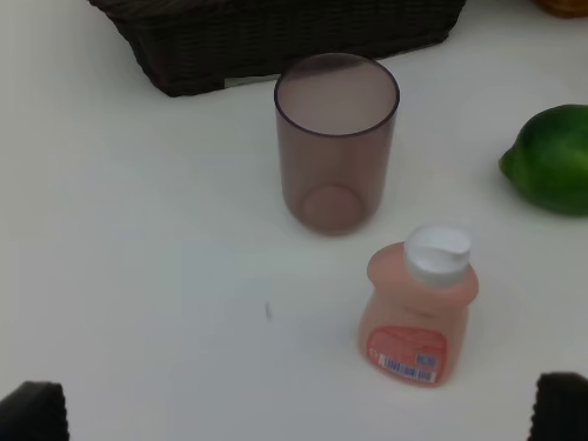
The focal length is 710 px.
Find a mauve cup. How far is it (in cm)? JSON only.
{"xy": [335, 140], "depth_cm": 37.2}
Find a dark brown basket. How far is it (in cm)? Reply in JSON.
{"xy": [285, 12], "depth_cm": 48.8}
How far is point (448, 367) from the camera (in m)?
0.377
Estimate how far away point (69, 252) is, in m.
0.458
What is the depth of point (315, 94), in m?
0.416
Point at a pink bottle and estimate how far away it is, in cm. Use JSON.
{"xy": [421, 311], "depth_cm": 33.0}
